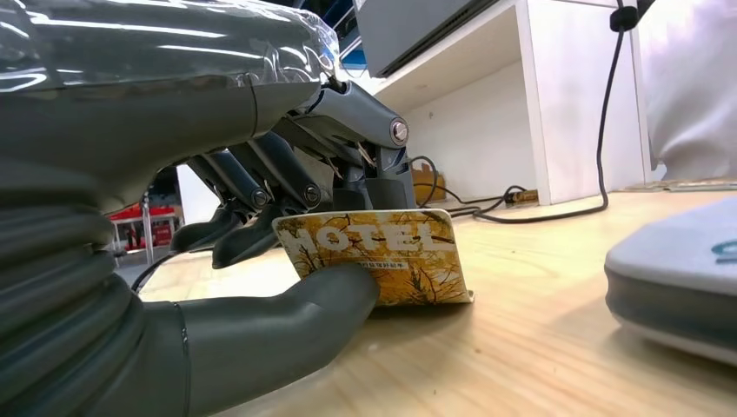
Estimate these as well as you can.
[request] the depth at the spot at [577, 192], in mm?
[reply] 406 mm
